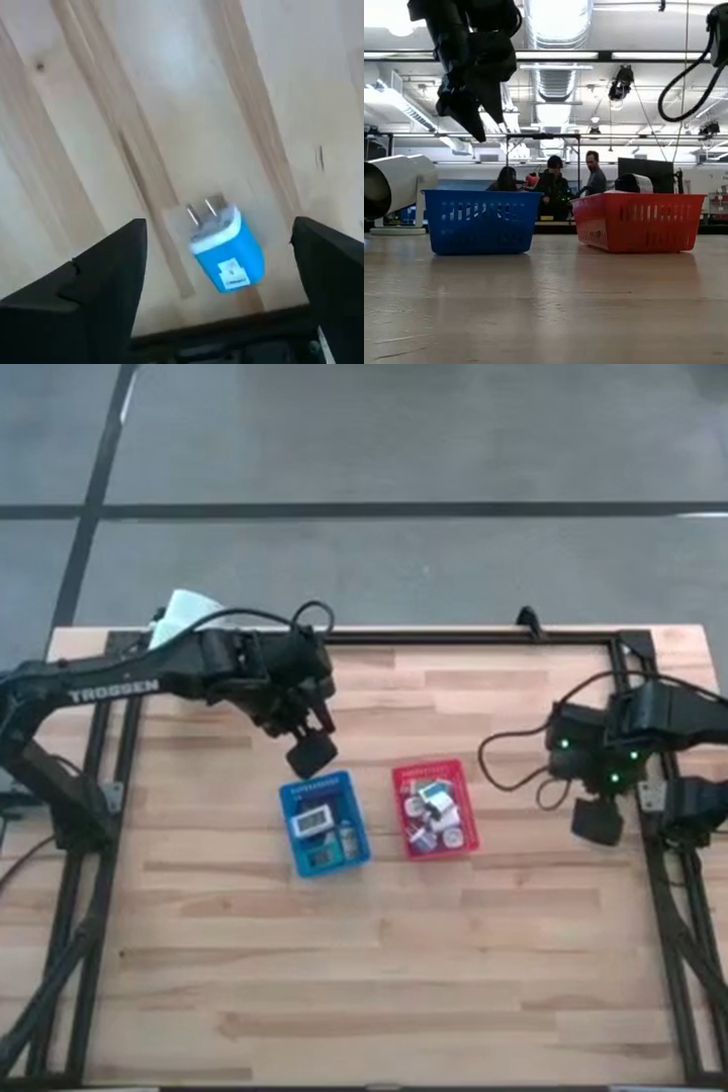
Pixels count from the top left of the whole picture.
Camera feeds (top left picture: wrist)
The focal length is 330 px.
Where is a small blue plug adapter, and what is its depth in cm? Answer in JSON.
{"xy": [225, 251], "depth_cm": 18.6}
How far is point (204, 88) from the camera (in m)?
0.19
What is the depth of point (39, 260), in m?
0.25
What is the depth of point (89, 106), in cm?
20.3
